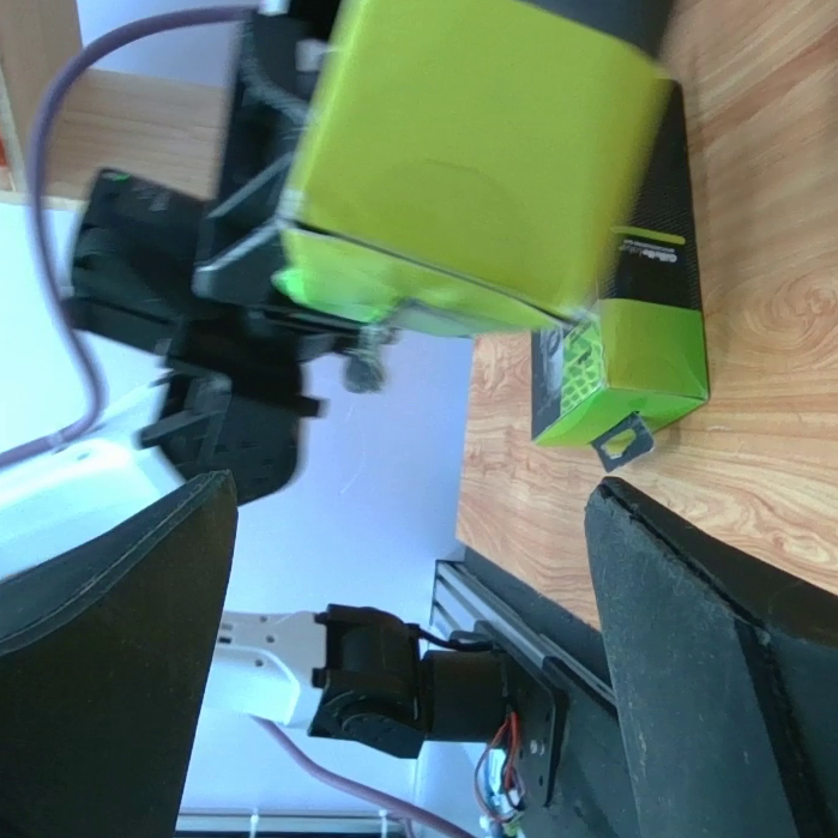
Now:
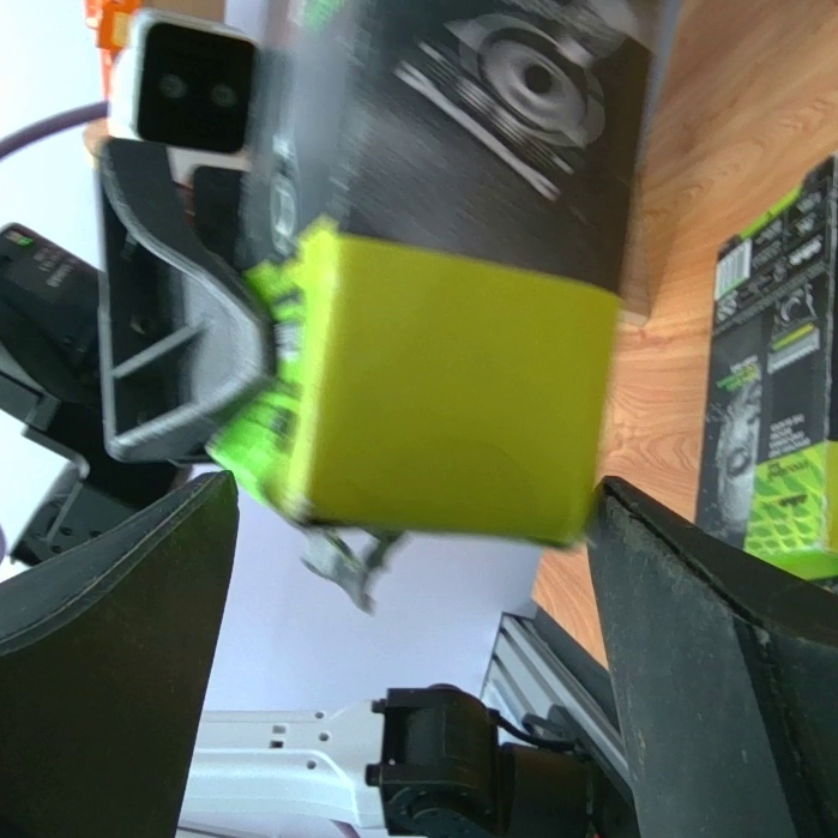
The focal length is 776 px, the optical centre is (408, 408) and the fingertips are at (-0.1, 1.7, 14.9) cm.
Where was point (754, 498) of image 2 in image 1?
[564, 366]
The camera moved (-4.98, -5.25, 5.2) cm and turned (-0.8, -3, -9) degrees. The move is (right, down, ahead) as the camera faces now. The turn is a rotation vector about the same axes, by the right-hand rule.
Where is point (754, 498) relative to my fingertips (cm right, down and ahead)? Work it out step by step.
Match in image 1: (564, 366)
Lens distortion: small
Without the rotation = (564, 366) rotated by (0.8, 3, 9) degrees = (612, 383)
Disparity in x = 612 - 754 = -142 px
Pixels from centre = 612 - 408 = 204 px
Depth = (focal length · move right - pixels from centre · move ahead) / disparity = (776 · (-4.98) - 204 · 5.2) / (-142) = (-3864.48 - 1060.8) / (-142) = -4925.28 / (-142) = 34.7 cm
Right of the camera = (x - centre x) · depth / focal length = (754 - 408) · 34.7 / 776 = 15.5 cm
Down from the camera = (y - centre y) · depth / focal length = (498 - 408) · 34.7 / 776 = 4.0 cm
From the fingertips = (right, down, depth) - fingertips = (15.5, 4.0, 34.7) - (-0.1, 1.7, 14.9) = (15.6, 2.3, 19.8) cm
Between the fingers? no
